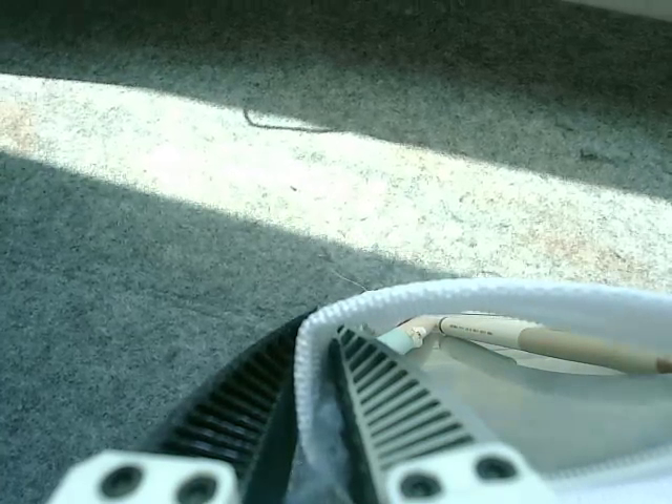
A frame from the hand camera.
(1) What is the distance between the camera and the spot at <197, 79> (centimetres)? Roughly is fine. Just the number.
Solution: 32
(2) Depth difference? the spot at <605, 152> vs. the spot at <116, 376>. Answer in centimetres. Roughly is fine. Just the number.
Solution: 5
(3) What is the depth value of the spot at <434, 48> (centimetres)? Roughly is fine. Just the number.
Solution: 33
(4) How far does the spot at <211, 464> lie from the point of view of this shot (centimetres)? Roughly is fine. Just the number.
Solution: 8
